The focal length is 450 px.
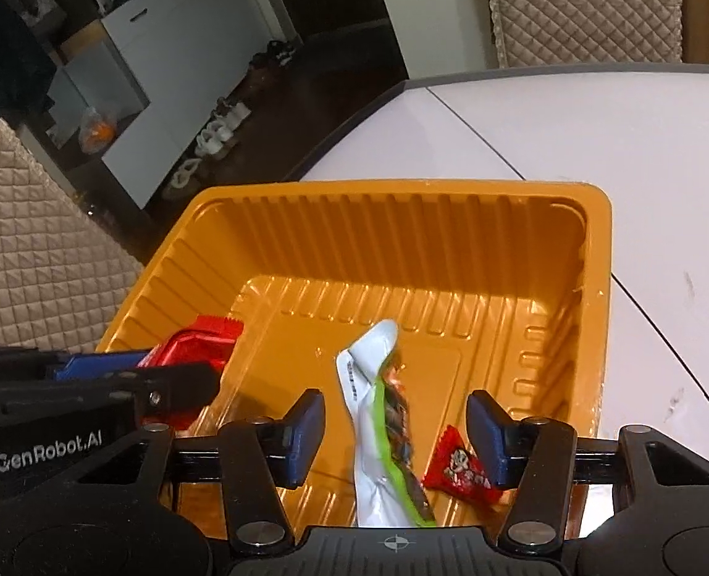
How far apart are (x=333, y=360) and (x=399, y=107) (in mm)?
278

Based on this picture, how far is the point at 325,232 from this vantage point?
28.6 cm

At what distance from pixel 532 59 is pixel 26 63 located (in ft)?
5.995

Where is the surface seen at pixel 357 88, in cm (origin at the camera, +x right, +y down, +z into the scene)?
(0.0, -96.4, 209.5)

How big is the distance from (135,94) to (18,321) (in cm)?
155.7

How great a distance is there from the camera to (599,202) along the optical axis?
191 mm

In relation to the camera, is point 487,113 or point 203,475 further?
point 487,113

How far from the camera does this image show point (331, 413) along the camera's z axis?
25.3 centimetres

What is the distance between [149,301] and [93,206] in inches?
76.48

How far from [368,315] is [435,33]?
1177 millimetres

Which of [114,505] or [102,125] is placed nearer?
[114,505]

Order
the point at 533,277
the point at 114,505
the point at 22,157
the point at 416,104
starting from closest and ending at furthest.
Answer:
1. the point at 114,505
2. the point at 533,277
3. the point at 416,104
4. the point at 22,157

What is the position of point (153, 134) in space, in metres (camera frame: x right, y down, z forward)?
(-0.957, -0.715, 1.946)

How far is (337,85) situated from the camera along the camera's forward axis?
2.193m

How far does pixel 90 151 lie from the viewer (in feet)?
5.741

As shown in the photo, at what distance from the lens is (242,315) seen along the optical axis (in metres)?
0.325

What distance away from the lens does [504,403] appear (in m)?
0.219

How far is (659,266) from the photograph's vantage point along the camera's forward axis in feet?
0.767

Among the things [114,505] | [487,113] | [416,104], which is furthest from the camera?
[416,104]

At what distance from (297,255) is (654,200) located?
24.9cm

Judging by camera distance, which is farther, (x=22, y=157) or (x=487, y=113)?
(x=22, y=157)

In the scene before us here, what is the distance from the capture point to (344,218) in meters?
0.272

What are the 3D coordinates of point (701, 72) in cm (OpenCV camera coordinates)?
(34.1, -21.9, 32.7)
